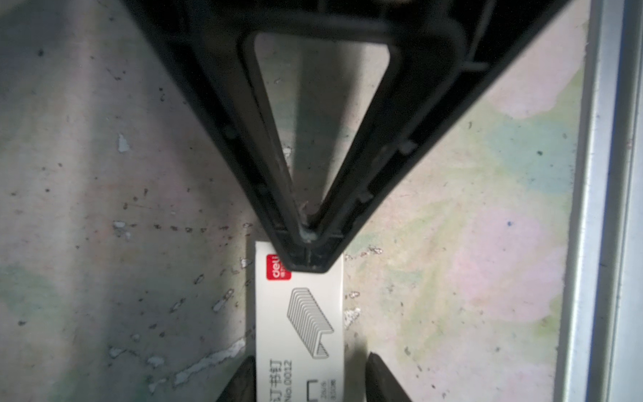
spatial distance the surface at <449, 222> to the surface at <504, 245> - 0.025 m
spatial distance the surface at <281, 397> to the surface at <138, 223> - 0.081 m
spatial distance the surface at <33, 97> to the surface at <21, 32> - 0.024 m
the surface at <504, 245>-the surface at <281, 397> closer to camera - the surface at <281, 397>
